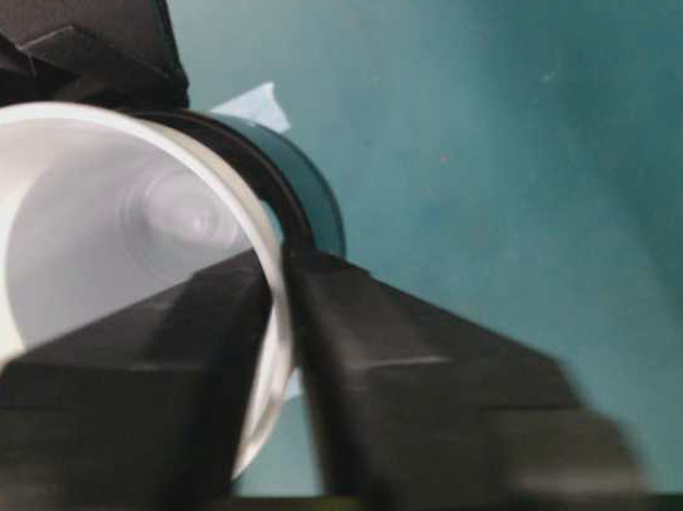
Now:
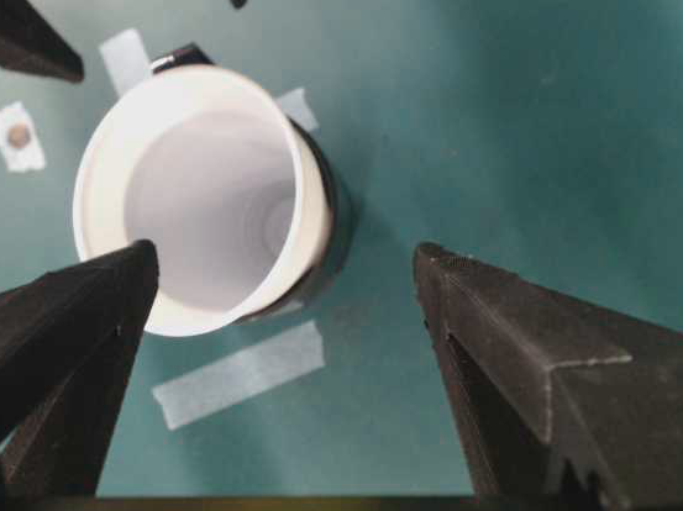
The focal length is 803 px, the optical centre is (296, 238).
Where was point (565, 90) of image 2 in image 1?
[567, 86]
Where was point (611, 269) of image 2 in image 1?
[613, 289]
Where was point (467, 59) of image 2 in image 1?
[457, 49]
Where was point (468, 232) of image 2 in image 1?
[456, 247]
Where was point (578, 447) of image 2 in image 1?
on the gripper
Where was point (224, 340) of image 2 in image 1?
hidden
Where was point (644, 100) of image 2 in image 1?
[656, 99]
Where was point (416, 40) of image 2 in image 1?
[399, 25]
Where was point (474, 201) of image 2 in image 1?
[463, 213]
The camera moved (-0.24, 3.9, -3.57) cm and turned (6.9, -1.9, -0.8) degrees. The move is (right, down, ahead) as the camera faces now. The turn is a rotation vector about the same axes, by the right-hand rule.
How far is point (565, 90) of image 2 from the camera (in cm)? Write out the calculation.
Same point in image 1: (567, 86)
Lens distortion: small
Corrected for the turn = (567, 86) rotated by (-6.9, 1.9, 0.8) degrees = (594, 187)
Shift in y = 187 - 90 = 97 px
Pixels from centre = 187 - 238 = -51 px
Depth = (focal length * move down - pixels from centre * move ahead) / shift = (803 * 3.9 - (-51) * (-3.57)) / 97 = (3131.7 - 182.07) / 97 = 2949.63 / 97 = 30.4 cm
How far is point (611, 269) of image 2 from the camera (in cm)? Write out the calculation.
Same point in image 1: (613, 289)
Lens distortion: small
Corrected for the turn = (613, 289) rotated by (-6.9, 1.9, 0.8) degrees = (648, 394)
Shift in y = 394 - 269 = 125 px
Pixels from centre = 394 - 238 = 156 px
Depth = (focal length * move down - pixels from centre * move ahead) / shift = (803 * 3.9 - 156 * (-3.57)) / 125 = (3131.7 - (-556.92)) / 125 = 3688.62 / 125 = 29.5 cm
